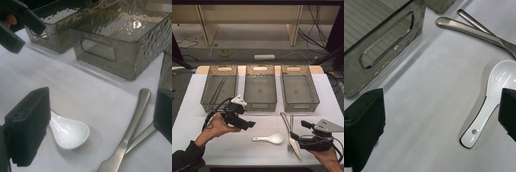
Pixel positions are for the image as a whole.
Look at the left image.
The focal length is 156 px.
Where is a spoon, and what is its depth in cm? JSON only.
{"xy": [69, 132], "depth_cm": 22.0}
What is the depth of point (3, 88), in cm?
31.9
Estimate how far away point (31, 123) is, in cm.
7.1
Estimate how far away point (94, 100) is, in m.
0.26
